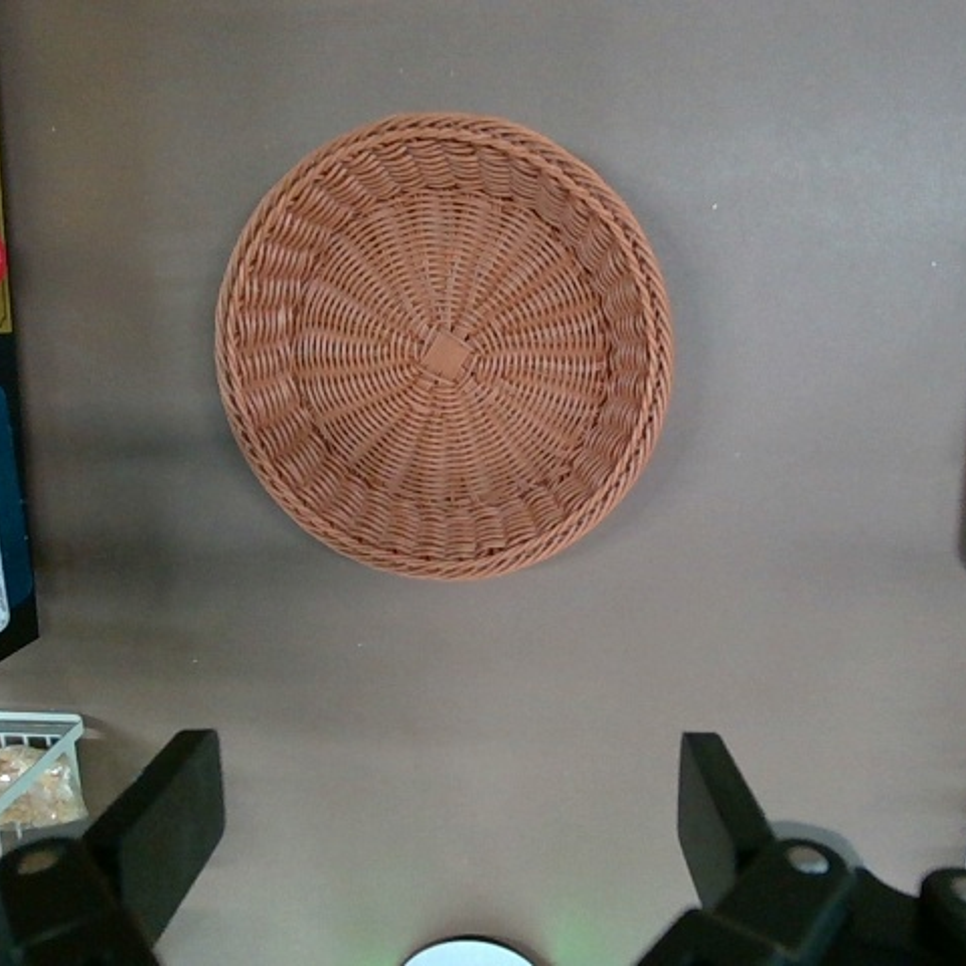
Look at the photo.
Measured left/right from the fingertips, the basket near [443, 351] sits 3.4 centimetres left.
The tool-frame vertical offset from the gripper line to the basket near [443, 351] comes out to 8.6 centimetres up.
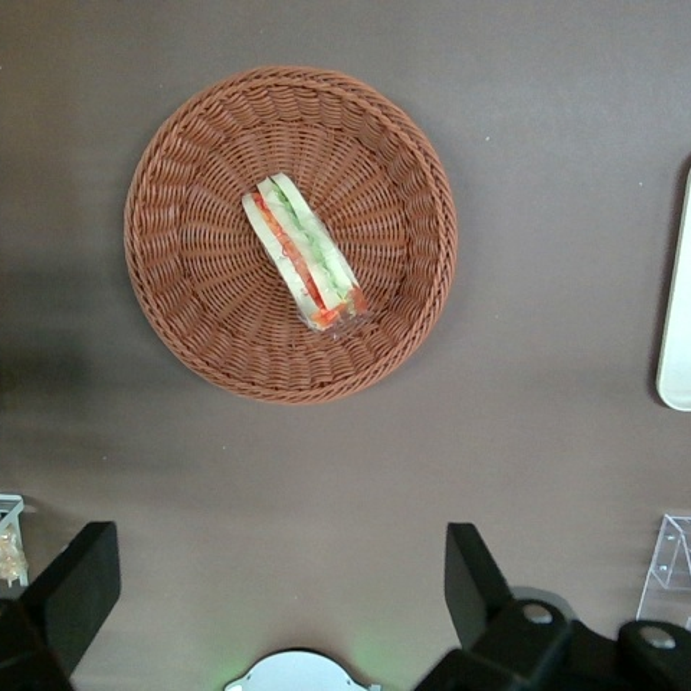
Measured left/right from the fingertips, the basket near [213, 295] sits 9.7 centimetres left.
The tool-frame vertical offset from the gripper line to the basket near [213, 295] comes out to 4.4 centimetres up.
